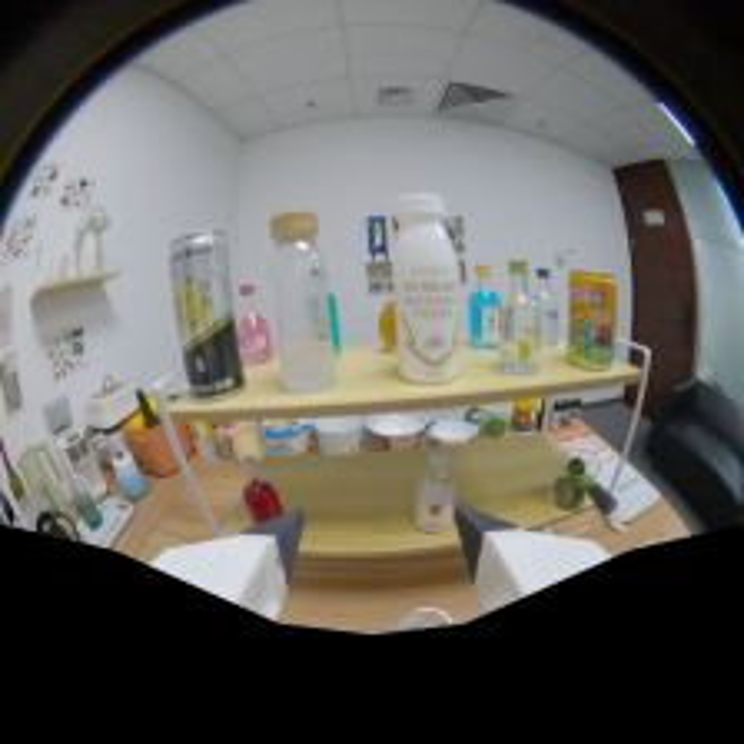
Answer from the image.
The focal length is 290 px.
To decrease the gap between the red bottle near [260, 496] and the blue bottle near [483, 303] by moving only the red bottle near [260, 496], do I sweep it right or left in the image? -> right
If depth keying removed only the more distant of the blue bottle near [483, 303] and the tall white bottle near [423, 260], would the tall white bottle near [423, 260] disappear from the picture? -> no
